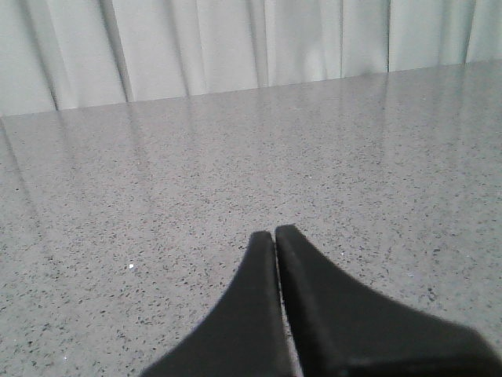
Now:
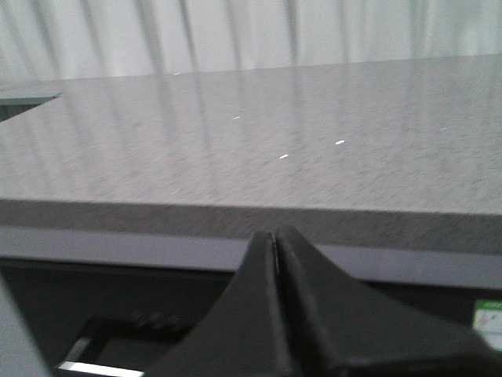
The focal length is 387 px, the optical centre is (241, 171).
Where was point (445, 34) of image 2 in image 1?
[289, 59]
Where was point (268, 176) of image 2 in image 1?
out of view
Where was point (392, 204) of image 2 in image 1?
out of view
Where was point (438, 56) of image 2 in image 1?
[284, 83]
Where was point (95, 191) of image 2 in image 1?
out of view
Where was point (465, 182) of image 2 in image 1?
hidden
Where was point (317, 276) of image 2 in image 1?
on the gripper
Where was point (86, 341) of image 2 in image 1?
out of view
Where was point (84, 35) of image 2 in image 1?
out of view
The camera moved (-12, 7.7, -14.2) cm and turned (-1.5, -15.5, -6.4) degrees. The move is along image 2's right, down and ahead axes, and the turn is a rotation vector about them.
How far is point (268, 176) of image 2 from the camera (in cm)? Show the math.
Match in image 1: out of view, so can't triangulate
Depth ≈ 39.6 cm
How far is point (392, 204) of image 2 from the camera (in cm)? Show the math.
Match in image 1: out of view, so can't triangulate
Depth ≈ 32.4 cm
